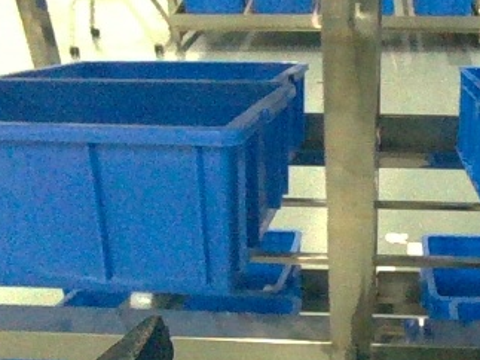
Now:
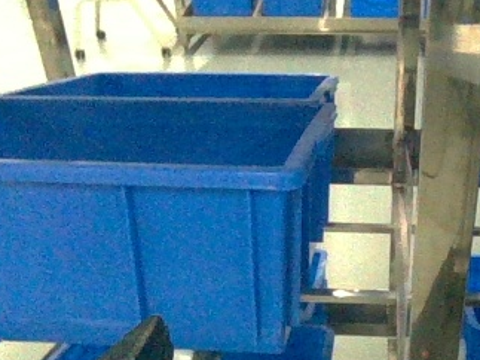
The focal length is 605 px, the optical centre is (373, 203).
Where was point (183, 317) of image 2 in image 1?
[141, 260]
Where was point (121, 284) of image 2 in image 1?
[87, 232]
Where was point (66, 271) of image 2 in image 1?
[39, 221]
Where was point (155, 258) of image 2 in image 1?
[116, 208]
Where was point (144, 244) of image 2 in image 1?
[107, 196]
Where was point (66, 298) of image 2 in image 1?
[39, 245]
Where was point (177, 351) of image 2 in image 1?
[138, 294]
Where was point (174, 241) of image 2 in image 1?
[133, 193]
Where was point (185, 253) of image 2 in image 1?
[142, 204]
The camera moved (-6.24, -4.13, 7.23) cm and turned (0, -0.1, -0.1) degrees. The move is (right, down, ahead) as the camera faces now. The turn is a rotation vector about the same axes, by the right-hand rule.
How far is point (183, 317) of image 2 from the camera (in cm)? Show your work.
Same point in image 1: (141, 260)
Lens distortion: small
Without the rotation = (141, 260) rotated by (0, 0.1, 0.1) degrees = (142, 260)
Disparity in y = 260 - 317 = -57 px
Pixels from centre = 260 - 203 = 57 px
Depth = (focal length * move down - pixels from centre * move ahead) / disparity = (605 * (-4.13) - 57 * 7.23) / (-57) = (-2498.65 - 412.11) / (-57) = -2910.76 / (-57) = 51.1 cm
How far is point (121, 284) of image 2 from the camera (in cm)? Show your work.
Same point in image 1: (87, 232)
Lens distortion: small
Without the rotation = (87, 232) rotated by (0, 0.1, 0.1) degrees = (88, 231)
Disparity in y = 231 - 284 = -53 px
Pixels from centre = 231 - 203 = 28 px
Depth = (focal length * move down - pixels from centre * move ahead) / disparity = (605 * (-4.13) - 28 * 7.23) / (-53) = (-2498.65 - 202.44) / (-53) = -2701.09 / (-53) = 51.0 cm
